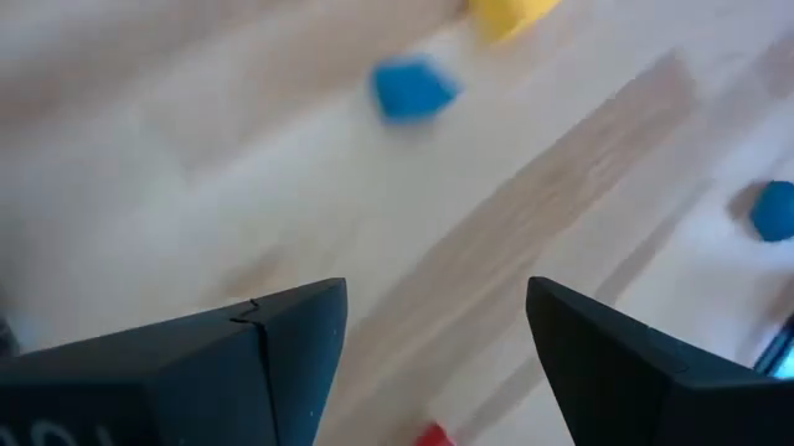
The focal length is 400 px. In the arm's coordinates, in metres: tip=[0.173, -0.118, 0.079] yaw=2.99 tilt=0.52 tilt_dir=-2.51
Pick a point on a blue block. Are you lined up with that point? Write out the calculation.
Blue block: pixel (773, 209)
Going straight down, the gripper lands at: (350, 267)
Gap right in the picture ≈ 0.315 m
Gap up in the picture ≈ 0.033 m
Picture right, in the arm's axes = (cos(yaw), sin(yaw)) = (cos(2.99), sin(2.99)) = (-0.989, 0.151)
Picture up, in the arm's axes = (-sin(yaw), cos(yaw)) = (-0.151, -0.989)
Move = gap right * picture right + gap up * picture up = 0.315 * (-0.989, 0.151) + 0.033 * (-0.151, -0.989) = (-0.317, 0.015) m
Target = tip + move = (0.173, -0.118) + (-0.317, 0.015) = (-0.144, -0.103) m
Length of the move = sqrt((-0.317)^2 + 0.015^2) = 0.317 m
Lined up (within 0.02 m)? 0.317 >= 0.02, so no
